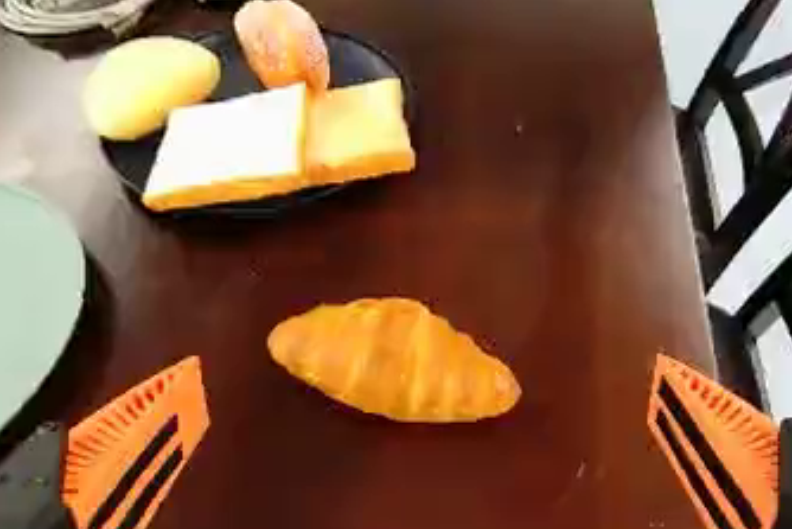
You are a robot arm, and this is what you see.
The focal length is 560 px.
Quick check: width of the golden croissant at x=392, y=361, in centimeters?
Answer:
6.5 cm
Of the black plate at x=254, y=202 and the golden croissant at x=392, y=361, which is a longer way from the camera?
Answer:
the black plate
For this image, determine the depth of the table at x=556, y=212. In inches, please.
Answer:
16.4 in
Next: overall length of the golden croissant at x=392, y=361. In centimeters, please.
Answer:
12.6 cm
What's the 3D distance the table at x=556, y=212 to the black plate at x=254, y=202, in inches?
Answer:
8.6 in
